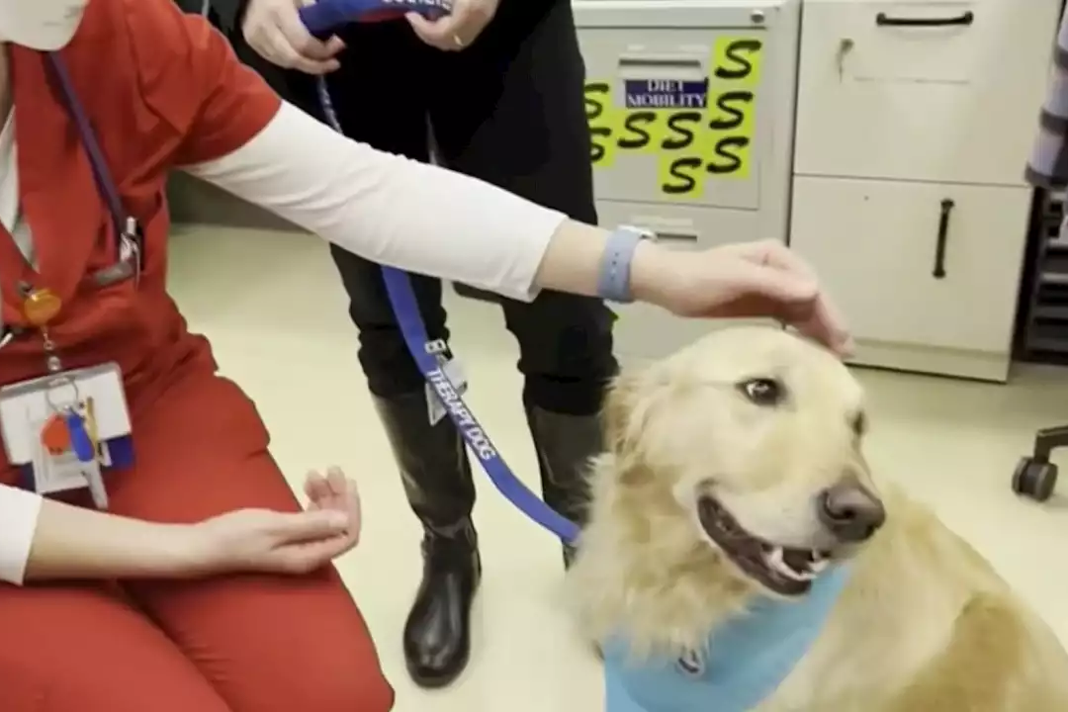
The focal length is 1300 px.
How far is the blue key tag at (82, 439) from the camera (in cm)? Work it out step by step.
Edges: (69, 408), (88, 462)
True size ≈ 5.0 cm
Size in the image = sqrt((88 - 69)^2 + (462 - 408)^2) = 57 px
Distance = focal length * true size / size in the image = 1300 * 5.0 / 57 = 114.0 cm
